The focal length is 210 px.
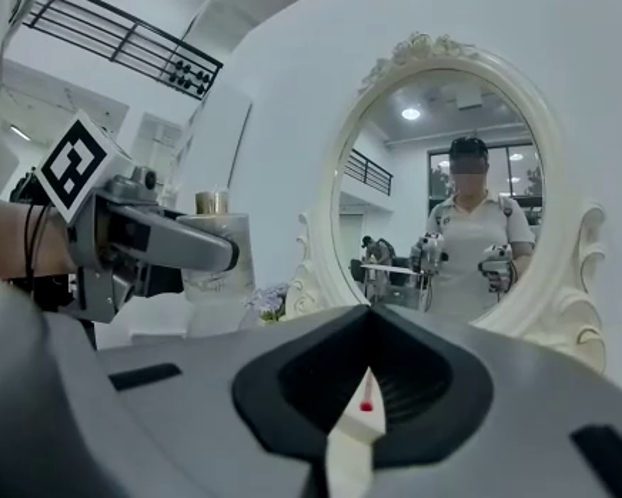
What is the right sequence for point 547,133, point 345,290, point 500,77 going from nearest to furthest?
point 547,133 < point 500,77 < point 345,290

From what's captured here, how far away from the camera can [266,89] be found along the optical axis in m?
1.04

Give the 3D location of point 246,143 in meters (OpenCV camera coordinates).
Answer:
(-0.375, -0.552, 1.096)

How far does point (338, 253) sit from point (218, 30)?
17.169 ft

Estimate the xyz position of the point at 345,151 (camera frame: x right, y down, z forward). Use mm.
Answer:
(83, -246, 508)

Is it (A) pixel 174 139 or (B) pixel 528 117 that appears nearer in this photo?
(B) pixel 528 117

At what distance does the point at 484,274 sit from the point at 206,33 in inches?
214.19

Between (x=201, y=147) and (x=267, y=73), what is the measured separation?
2.037ft

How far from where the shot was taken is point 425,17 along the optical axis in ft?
1.02

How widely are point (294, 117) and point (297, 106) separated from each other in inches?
2.11

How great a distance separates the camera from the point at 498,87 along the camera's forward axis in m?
0.22

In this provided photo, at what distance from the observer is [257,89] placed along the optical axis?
3.801ft

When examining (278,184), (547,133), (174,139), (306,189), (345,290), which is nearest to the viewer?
(547,133)

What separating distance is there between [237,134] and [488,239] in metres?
1.32

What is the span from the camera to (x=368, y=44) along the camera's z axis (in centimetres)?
46.7

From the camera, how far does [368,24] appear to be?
47.6cm

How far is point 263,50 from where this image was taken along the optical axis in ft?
4.42

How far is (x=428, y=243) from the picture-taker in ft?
1.21

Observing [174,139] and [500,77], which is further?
[174,139]

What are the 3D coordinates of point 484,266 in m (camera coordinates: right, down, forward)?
(0.281, 0.042, 0.288)

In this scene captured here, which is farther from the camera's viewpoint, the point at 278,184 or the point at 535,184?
the point at 278,184

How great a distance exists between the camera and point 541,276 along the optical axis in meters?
0.19

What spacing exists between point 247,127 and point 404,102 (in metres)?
1.00
